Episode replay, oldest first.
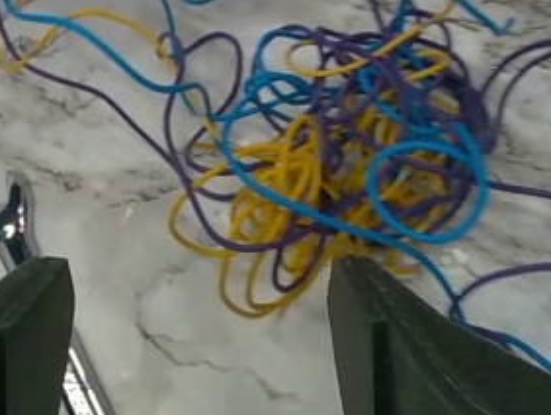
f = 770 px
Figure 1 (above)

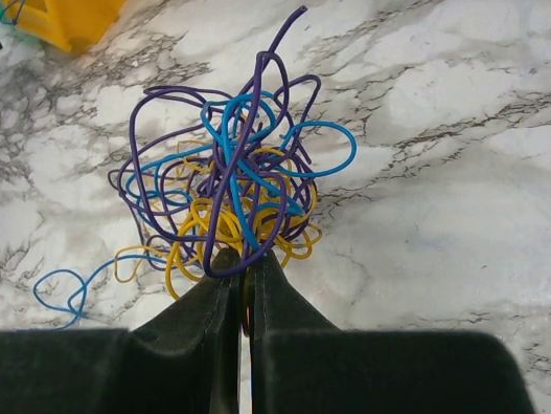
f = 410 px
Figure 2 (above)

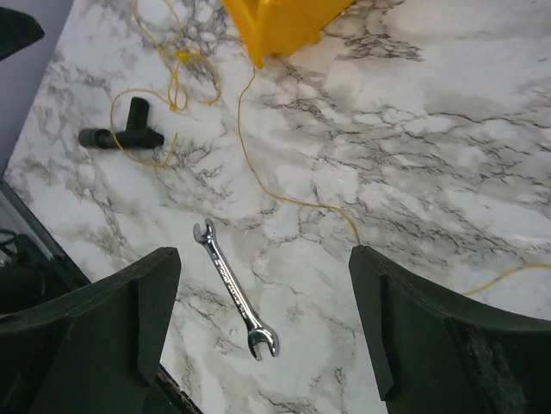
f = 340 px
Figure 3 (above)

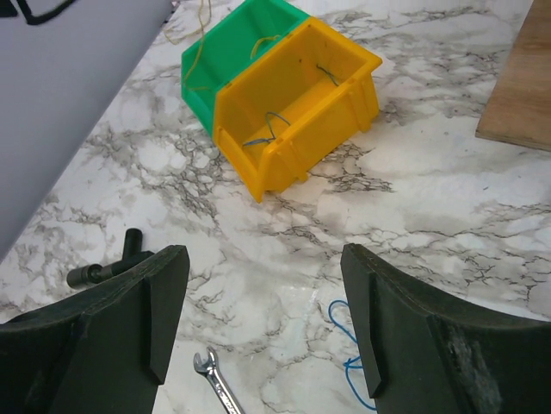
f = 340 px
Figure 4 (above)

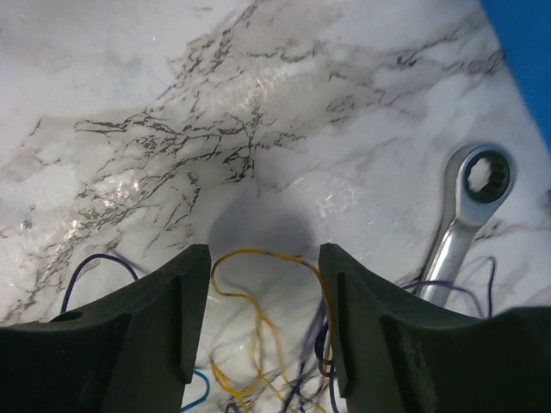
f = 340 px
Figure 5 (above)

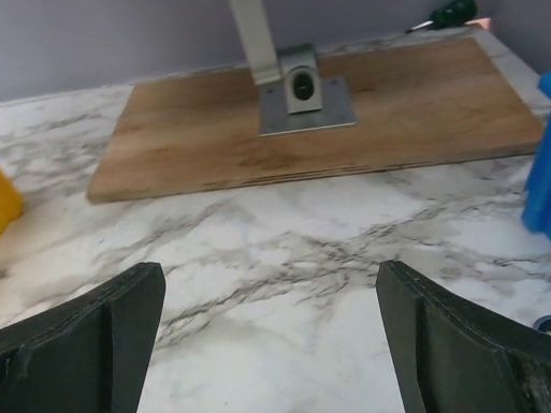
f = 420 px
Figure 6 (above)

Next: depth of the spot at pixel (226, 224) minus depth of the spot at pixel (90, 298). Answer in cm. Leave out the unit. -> 26.7
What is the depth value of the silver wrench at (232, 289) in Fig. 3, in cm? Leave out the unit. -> 32.5
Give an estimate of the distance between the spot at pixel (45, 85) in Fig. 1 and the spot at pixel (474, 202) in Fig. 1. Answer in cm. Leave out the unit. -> 15.5
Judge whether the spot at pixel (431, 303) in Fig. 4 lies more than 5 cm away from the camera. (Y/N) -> Y
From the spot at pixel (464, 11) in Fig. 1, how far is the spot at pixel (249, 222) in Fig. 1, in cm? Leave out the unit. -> 8.8
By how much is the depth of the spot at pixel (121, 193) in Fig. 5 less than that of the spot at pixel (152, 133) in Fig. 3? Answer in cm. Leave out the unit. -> 23.2
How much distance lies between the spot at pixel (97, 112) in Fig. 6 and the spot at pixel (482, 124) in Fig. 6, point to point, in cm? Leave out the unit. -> 46.0
